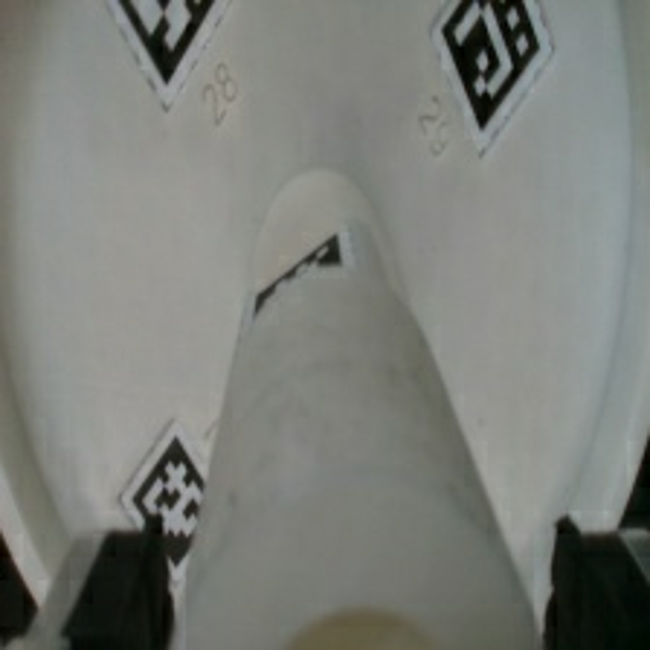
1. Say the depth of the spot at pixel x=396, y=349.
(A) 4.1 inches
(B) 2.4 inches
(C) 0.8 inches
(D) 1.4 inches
B
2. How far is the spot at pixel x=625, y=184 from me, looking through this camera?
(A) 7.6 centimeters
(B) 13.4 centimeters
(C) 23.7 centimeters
B
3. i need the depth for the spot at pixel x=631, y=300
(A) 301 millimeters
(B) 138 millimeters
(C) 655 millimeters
B
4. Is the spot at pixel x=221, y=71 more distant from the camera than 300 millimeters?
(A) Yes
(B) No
B
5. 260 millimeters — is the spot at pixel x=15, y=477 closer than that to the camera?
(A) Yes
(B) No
A
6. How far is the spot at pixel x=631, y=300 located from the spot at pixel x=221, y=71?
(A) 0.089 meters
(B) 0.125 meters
B
